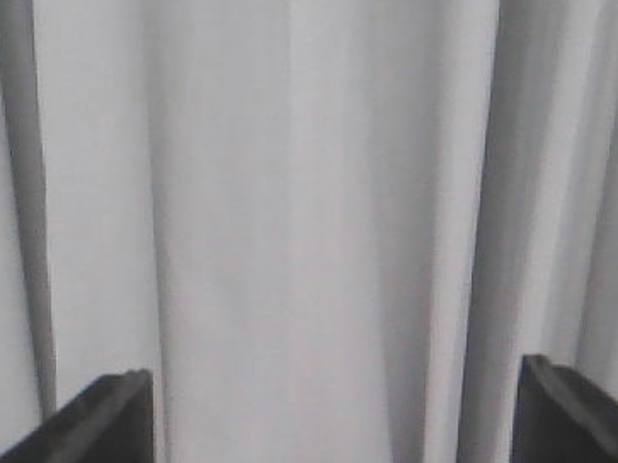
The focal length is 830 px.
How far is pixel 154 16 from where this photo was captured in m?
0.589

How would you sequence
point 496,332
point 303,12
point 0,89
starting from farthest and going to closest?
point 496,332 → point 0,89 → point 303,12

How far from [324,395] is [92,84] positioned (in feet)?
0.967

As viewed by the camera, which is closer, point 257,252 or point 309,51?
point 309,51

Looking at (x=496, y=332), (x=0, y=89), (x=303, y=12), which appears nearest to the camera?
(x=303, y=12)

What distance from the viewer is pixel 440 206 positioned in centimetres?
62.8

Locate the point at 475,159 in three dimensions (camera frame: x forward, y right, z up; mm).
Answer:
(606, 122, 53)

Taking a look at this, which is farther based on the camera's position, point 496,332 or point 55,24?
point 496,332

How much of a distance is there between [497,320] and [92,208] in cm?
33.0

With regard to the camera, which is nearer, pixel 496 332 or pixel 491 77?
pixel 491 77

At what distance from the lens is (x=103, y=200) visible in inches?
23.68

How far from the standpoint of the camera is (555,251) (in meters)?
0.633

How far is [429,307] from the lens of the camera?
2.159ft

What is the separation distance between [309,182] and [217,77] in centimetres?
10.2

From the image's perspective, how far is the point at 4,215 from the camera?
62.2cm

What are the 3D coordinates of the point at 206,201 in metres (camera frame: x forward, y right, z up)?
(0.638, -0.078, 0.023)

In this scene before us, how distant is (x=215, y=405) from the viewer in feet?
2.237

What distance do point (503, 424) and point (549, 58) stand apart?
0.301 m

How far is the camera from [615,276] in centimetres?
66.6

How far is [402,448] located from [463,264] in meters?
0.177

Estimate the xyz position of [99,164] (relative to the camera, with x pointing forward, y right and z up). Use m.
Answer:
(0.593, -0.147, 0.047)

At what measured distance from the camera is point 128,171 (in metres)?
0.602

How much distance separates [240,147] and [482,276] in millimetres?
223
